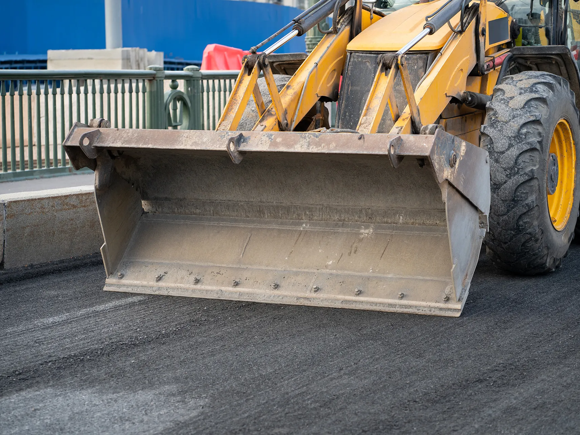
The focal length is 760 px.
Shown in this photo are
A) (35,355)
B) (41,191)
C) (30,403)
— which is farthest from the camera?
(41,191)

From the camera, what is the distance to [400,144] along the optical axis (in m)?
4.00

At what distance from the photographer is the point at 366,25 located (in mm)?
6013

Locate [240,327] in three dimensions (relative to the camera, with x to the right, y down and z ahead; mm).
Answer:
(-280, 624, 4331)

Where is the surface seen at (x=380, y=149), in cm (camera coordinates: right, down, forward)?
(48, -36, 398)

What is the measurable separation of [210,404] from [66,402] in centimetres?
64

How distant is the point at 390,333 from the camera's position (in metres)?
4.17

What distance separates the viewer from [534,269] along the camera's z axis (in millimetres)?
5216

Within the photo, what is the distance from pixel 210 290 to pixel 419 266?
1302 millimetres

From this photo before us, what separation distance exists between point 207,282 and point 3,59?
642 inches

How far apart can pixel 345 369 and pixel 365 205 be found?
1.49 meters

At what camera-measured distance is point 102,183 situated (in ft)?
16.2

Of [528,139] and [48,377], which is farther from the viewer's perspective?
[528,139]

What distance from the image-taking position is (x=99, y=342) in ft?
13.5

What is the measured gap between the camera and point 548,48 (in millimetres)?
5663

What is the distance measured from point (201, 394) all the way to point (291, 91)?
2.71m

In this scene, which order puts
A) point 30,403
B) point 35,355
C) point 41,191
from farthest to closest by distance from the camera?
point 41,191
point 35,355
point 30,403

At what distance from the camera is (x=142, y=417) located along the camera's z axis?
10.4 feet

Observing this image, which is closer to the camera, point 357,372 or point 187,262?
point 357,372

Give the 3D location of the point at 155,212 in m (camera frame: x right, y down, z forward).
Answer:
(-0.95, -0.03, 5.39)

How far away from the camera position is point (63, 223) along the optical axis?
237 inches

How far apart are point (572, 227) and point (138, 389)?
3554 millimetres

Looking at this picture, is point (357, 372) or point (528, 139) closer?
point (357, 372)
